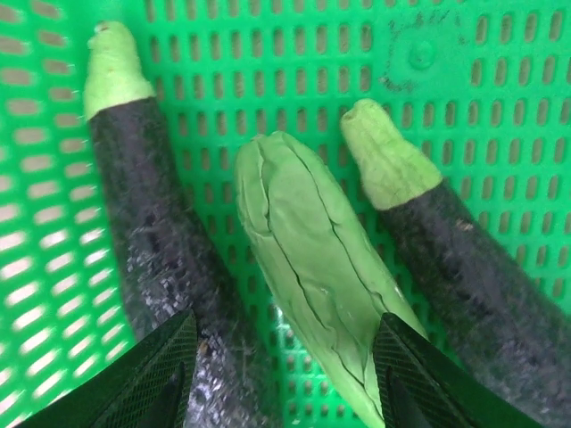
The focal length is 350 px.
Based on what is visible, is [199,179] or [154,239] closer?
[154,239]

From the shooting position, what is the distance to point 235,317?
0.365ft

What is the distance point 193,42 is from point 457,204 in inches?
3.70

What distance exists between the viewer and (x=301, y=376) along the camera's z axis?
14.1cm

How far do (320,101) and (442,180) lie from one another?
4.4cm

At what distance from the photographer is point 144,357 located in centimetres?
7.3

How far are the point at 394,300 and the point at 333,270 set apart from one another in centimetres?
2.1

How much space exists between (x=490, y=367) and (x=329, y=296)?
0.05 meters

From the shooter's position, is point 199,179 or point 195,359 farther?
point 199,179

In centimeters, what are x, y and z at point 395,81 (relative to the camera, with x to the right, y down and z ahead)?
(3.4, -4.0, 10.6)

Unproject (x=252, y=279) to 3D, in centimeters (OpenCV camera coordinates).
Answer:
(-1.1, 2.5, 13.2)

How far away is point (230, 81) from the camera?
112mm

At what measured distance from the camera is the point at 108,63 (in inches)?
3.98

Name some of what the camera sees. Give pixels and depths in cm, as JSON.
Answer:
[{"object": "cucumber", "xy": [303, 268], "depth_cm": 10.3}]

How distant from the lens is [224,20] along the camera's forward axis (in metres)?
0.11

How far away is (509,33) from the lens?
0.10 m

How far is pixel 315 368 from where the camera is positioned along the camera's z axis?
0.14 metres
